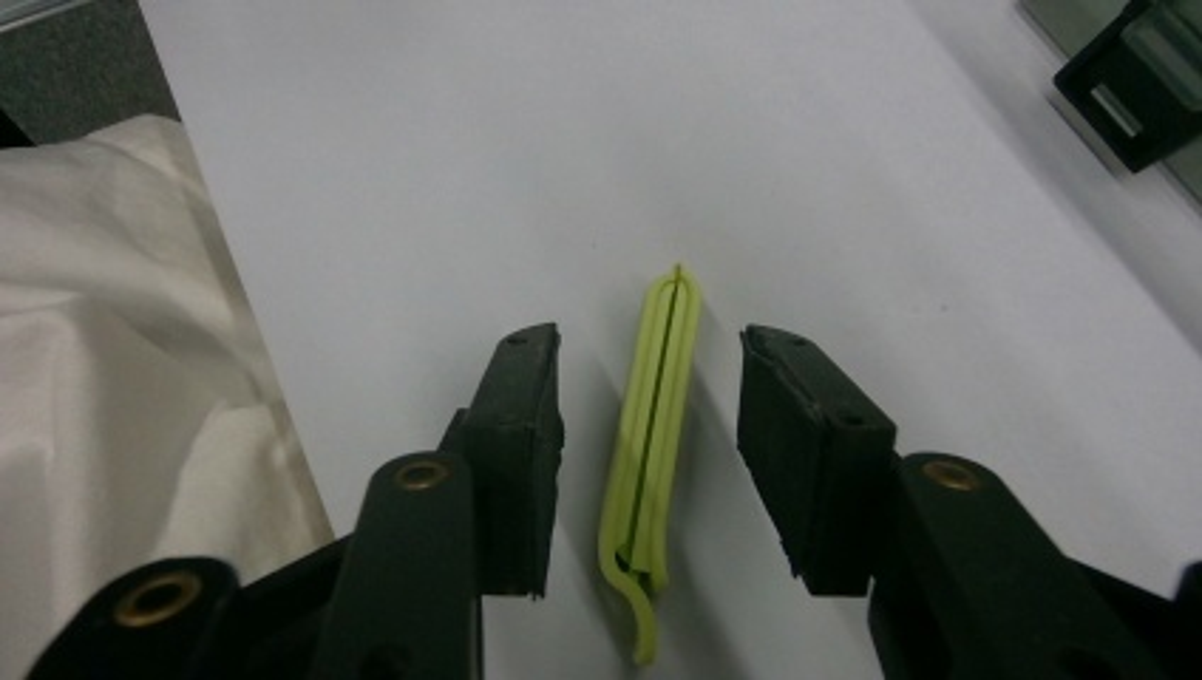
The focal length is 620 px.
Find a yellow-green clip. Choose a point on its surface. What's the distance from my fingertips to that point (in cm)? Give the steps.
Where the fingertips would meet: pixel (648, 375), depth ~ 11.2 cm
Yellow-green clip: pixel (647, 437), depth ~ 10.5 cm
Forward = object depth - fingertip depth = 10.5 - 11.2 = -0.7 cm
Right of the fingertips ~ -0.1 cm
Down from the fingertips ~ 1.0 cm
Distance = sqrt(forward**2 + right**2 + down**2) = sqrt((-0.7)**2 + (-0.1)**2 + 1.0**2) = 1.2 cm
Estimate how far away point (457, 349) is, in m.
0.122
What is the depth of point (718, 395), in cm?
11.9
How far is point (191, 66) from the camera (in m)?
0.144
